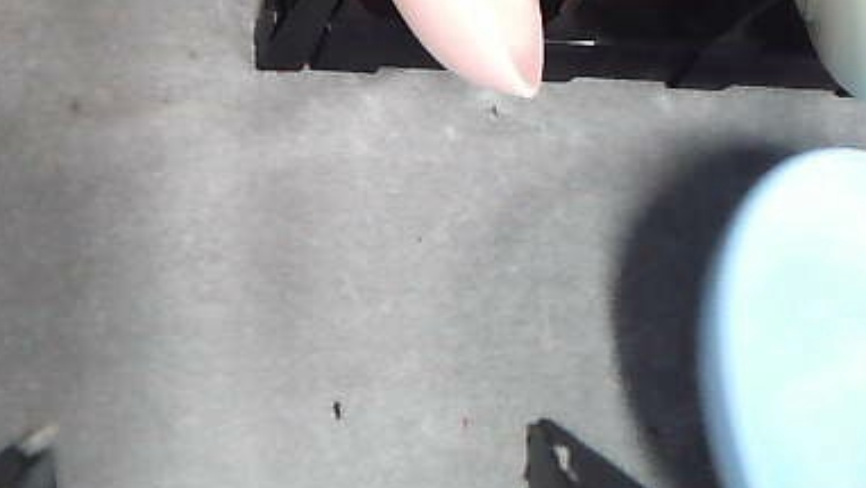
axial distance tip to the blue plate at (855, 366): 8.7 inches
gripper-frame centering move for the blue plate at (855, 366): 7.9 inches right; 4.4 inches down
